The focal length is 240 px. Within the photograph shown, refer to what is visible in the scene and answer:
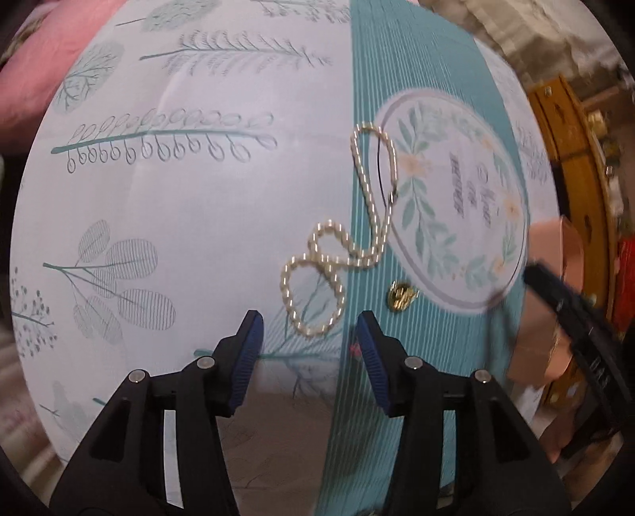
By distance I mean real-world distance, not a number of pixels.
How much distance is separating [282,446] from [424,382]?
0.394 ft

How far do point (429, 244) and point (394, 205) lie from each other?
0.037 metres

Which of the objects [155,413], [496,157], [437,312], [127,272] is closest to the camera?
[155,413]

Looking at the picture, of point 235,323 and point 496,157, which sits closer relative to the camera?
point 235,323

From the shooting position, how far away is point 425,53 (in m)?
0.182

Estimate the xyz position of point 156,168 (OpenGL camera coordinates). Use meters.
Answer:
(-0.094, 0.049, -0.121)

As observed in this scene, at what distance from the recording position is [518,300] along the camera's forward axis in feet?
0.593

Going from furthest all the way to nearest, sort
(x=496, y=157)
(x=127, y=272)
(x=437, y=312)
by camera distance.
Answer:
(x=496, y=157), (x=437, y=312), (x=127, y=272)

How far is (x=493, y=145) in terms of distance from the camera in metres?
0.189

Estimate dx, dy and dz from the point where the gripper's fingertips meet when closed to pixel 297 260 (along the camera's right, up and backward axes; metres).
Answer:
(-0.008, 0.029, -0.005)

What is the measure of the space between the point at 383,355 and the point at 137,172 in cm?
16.4

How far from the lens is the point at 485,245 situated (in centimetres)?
17.0

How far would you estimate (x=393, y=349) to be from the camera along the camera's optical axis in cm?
8.5

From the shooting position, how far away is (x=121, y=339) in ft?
0.354

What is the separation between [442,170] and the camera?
0.165 m

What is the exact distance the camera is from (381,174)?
15.1cm

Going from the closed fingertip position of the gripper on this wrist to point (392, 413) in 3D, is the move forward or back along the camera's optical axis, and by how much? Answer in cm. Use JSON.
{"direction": "back", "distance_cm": 7.0}

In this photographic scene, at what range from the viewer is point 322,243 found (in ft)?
0.456

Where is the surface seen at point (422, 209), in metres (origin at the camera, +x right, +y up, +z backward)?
(0.078, 0.028, -0.157)

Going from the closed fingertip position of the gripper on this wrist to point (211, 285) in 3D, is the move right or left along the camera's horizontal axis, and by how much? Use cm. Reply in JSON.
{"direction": "left", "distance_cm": 5.4}

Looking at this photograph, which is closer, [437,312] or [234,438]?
[234,438]

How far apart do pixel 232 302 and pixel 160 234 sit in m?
0.057

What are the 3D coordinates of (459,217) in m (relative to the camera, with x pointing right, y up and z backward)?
(0.116, 0.025, -0.165)

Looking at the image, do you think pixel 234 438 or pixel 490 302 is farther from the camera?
pixel 490 302

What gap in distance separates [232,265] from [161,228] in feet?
0.157

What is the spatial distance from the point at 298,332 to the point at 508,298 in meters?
0.203

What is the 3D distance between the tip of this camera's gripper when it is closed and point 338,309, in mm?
18
